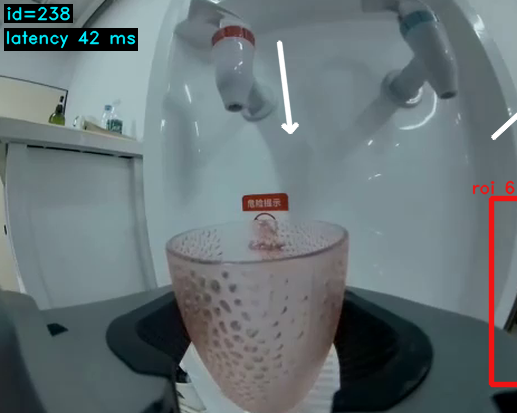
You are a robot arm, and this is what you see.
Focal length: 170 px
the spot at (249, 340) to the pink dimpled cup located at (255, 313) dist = 1.3 cm
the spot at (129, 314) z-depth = 4.4 cm
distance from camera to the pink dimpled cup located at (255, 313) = 5.0 cm
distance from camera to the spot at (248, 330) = 5.1 cm
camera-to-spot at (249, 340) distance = 5.1 cm
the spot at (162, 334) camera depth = 5.3 cm
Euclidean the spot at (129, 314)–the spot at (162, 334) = 1.7 cm
